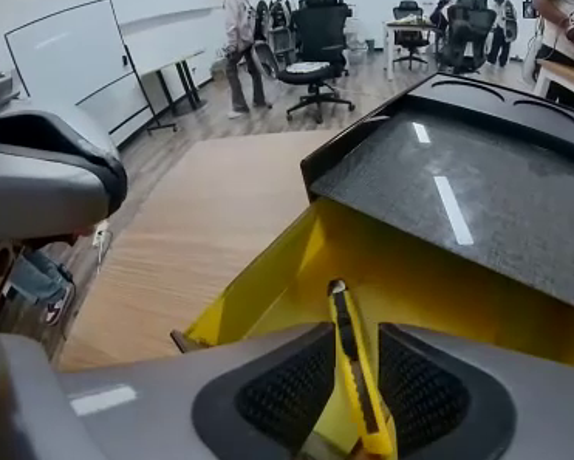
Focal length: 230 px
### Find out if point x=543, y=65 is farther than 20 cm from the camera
yep

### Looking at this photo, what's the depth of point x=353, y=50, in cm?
roughly 338.7 cm

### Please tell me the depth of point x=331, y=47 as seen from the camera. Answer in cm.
roughly 161.7 cm

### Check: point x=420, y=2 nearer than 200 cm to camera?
nope

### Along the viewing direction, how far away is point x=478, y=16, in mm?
roughly 1178 mm

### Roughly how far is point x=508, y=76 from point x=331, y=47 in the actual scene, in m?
roughly 3.603 m

